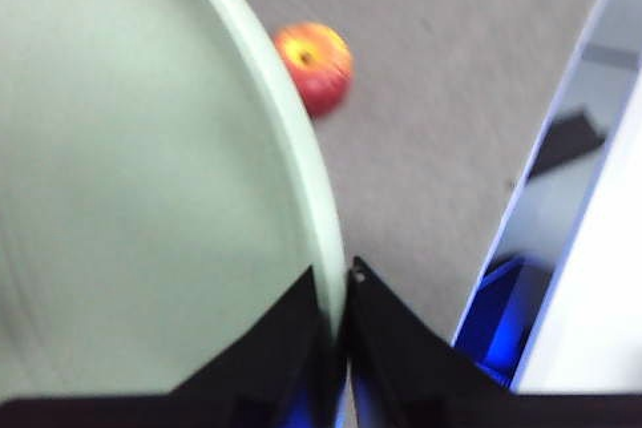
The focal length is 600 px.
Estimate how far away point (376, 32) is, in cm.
52.7
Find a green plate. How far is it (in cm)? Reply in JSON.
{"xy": [122, 181], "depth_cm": 18.3}
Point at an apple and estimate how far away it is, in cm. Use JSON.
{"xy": [315, 52], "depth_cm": 47.5}
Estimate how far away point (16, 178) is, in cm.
21.5
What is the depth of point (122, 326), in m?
0.201
